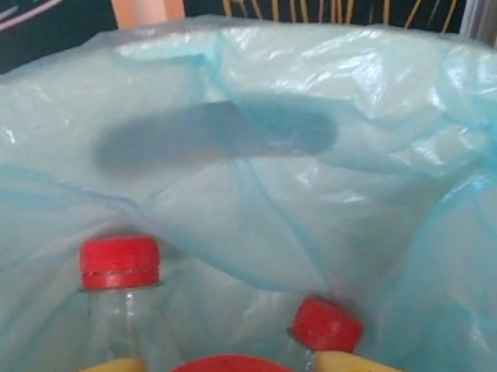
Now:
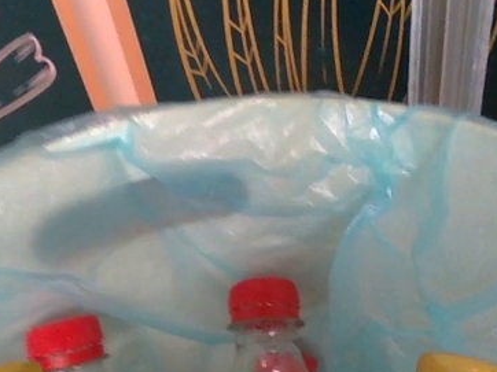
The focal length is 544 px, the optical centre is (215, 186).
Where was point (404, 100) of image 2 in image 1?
hidden
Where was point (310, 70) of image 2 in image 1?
[356, 11]
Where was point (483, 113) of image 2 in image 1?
out of view
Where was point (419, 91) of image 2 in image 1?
hidden
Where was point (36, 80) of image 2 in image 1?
out of view
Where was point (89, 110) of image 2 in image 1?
[113, 27]
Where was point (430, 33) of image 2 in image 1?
out of view
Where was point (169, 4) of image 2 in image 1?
out of view
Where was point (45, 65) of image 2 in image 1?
out of view
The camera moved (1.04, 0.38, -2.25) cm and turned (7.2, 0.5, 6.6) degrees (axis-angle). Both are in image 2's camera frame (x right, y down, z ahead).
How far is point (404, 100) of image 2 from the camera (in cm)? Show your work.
In image 1: hidden, so can't triangulate
Estimated depth: about 46.6 cm
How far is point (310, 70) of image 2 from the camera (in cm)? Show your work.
In image 1: (356, 11)
Lens distortion: small
With the camera's turn undone = (356, 11) rotated by (-7.2, -0.5, -6.6) degrees = (330, 70)
Disparity in x = 330 - 310 = 20 px
Pixels from centre = 330 - 215 = 115 px
Depth = (focal length * move right - pixels from centre * move ahead) / disparity = (544 * 1.04 - 115 * (-2.25)) / 20 = (565.76 - (-258.75)) / 20 = 824.51 / 20 = 41.2 cm
